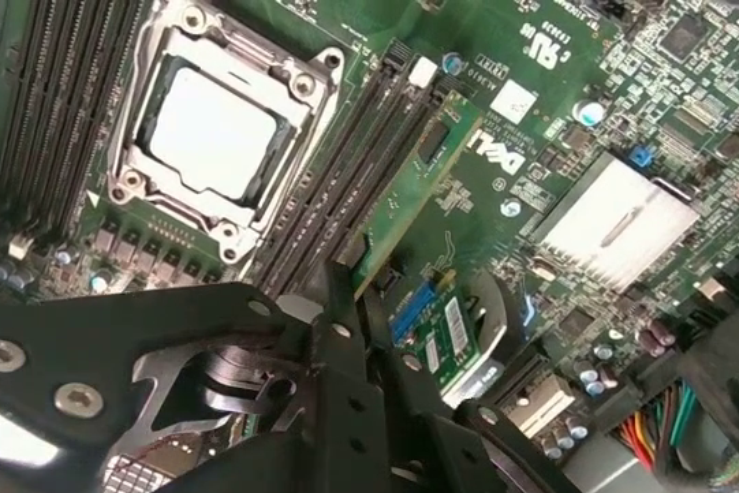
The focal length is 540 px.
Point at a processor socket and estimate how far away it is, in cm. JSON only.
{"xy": [227, 115], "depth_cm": 21.1}
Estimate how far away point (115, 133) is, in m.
0.226
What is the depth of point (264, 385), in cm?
11.6
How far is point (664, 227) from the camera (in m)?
0.209
